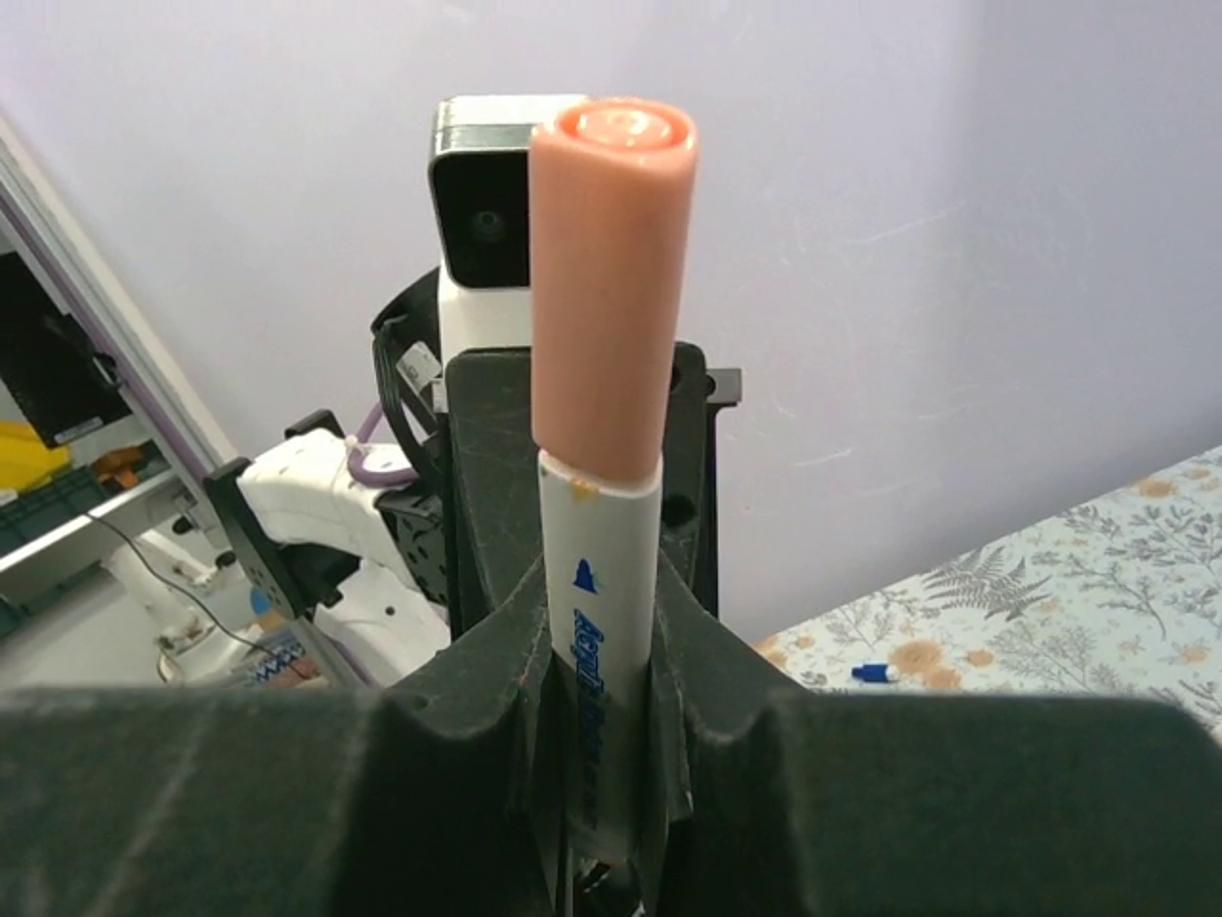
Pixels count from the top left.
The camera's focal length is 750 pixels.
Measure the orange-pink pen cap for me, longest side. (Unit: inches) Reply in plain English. Roughly 1.4 in.
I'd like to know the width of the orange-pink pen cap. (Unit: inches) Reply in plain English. The orange-pink pen cap: about 0.5 in.
